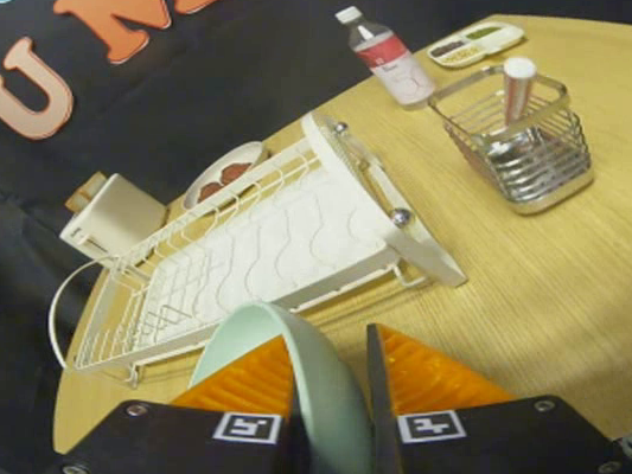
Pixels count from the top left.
(1) what depth is the spot at (208, 439) at
(Unit: millimetres)
Solution: About 74 mm
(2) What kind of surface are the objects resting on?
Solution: They are on a light tabletop with a wood-grain look.
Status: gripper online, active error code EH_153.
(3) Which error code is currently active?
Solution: The active error code is EH_153.
(4) Depth order question: does the small divided tray located at (476, 43) come after the pale green plate located at (331, 418) going away from the camera? (Y/N)
Solution: Y
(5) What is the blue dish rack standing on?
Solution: The dish rack is white, not blue, and it stands on a wooden-looking table.
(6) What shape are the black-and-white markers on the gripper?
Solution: Square
